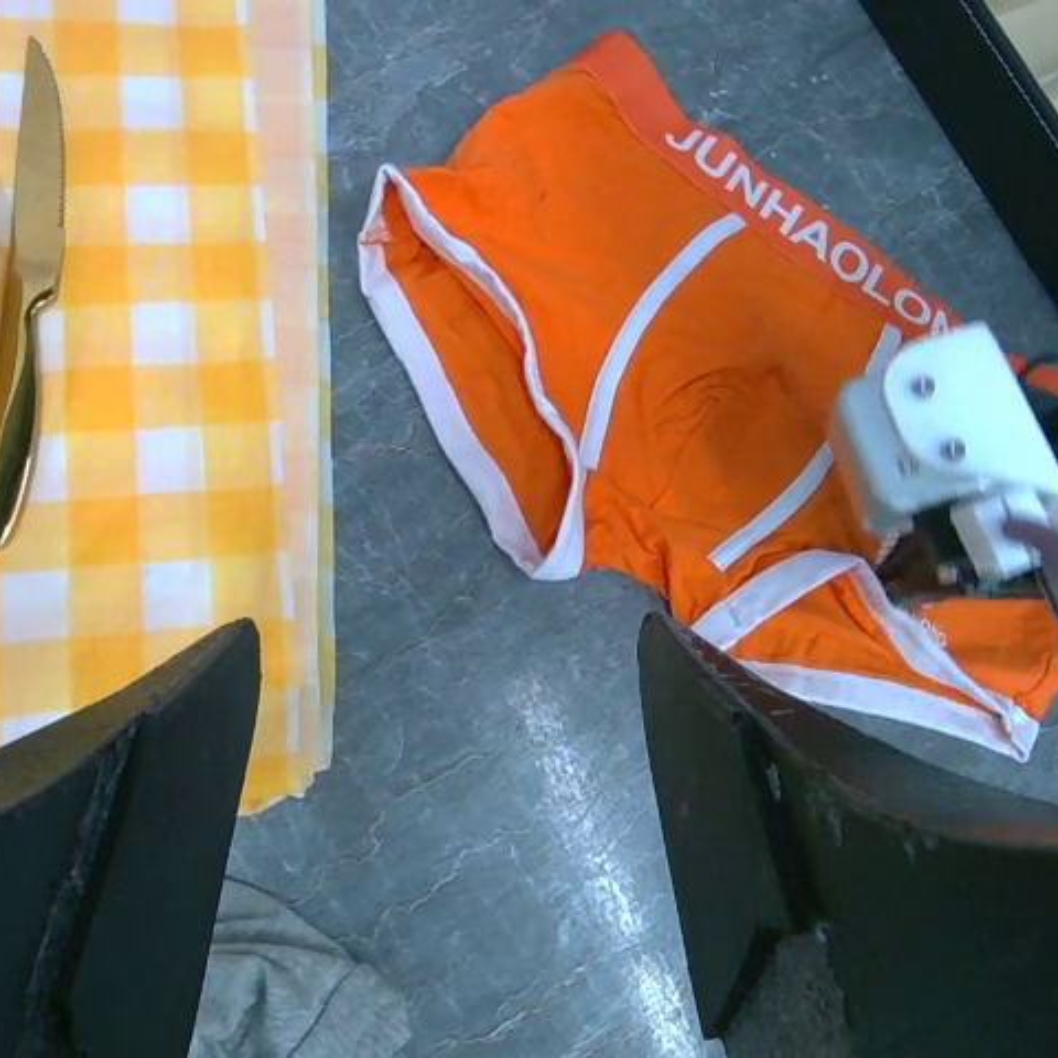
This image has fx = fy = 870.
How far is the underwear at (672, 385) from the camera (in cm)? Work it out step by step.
Physical size ~ 36.5 cm
Edge pixels: (418, 170), (1049, 704)
Size in the image = sqrt((1049 - 418)**2 + (704 - 170)**2) = 827 px
Depth = focal length * physical size / size in the image = 870 * 36.5 / 827 = 38.4 cm
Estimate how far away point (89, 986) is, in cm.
8.1
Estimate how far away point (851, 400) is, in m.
0.238
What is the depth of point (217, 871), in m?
0.124
